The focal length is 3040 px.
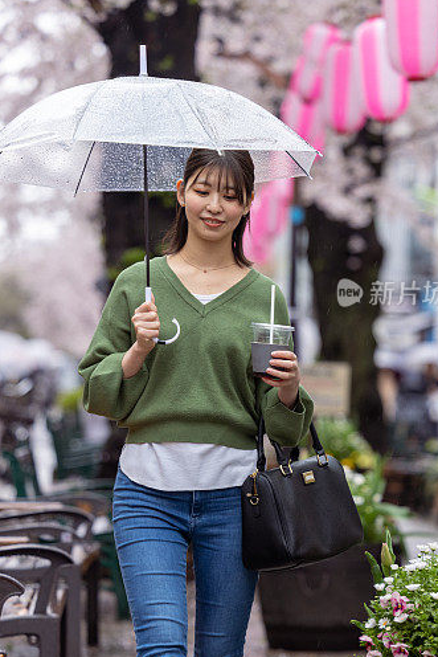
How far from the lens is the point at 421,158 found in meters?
45.4

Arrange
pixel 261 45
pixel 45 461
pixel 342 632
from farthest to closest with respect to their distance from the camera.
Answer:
pixel 45 461 → pixel 261 45 → pixel 342 632

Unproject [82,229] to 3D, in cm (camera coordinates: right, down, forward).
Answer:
(-323, -234, 7202)

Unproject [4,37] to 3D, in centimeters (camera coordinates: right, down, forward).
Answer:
(-214, -290, 3023)

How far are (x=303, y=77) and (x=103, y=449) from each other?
3446 millimetres

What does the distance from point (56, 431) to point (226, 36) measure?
23.1 feet

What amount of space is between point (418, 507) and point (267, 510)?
84.5ft

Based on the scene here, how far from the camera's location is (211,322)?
8.66 metres

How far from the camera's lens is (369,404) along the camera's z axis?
37124 mm

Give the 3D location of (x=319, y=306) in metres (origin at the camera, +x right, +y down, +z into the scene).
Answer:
(1.37, -0.30, 41.23)

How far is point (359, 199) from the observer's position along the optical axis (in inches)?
1528

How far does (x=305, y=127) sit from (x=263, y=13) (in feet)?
18.6

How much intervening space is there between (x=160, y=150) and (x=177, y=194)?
3.85 feet

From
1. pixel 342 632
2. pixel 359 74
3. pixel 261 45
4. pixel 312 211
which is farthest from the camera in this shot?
pixel 312 211

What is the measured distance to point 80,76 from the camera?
3087cm

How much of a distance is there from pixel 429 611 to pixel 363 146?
31.3m

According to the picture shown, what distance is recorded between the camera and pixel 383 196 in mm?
38908

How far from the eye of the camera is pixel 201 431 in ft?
28.0

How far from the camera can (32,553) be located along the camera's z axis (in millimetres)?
12052

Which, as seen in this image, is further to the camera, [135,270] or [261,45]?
[261,45]

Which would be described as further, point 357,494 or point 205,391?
point 357,494

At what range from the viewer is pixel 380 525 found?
17.4 metres

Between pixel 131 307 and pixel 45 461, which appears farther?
pixel 45 461
